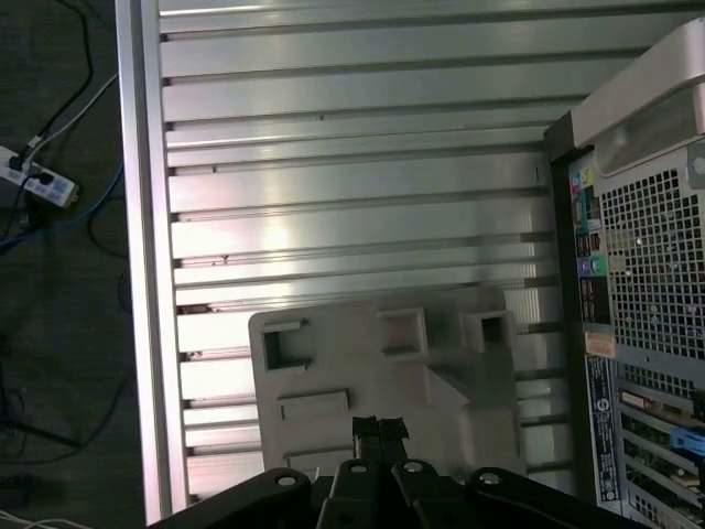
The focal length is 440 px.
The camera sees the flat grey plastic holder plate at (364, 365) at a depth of 0.363 metres.
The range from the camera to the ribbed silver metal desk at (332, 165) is 0.377 metres.
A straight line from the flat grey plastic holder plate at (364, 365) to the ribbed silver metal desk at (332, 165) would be 0.172 metres long.
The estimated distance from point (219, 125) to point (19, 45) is 1.282 metres.
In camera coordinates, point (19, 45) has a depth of 1.220 metres.
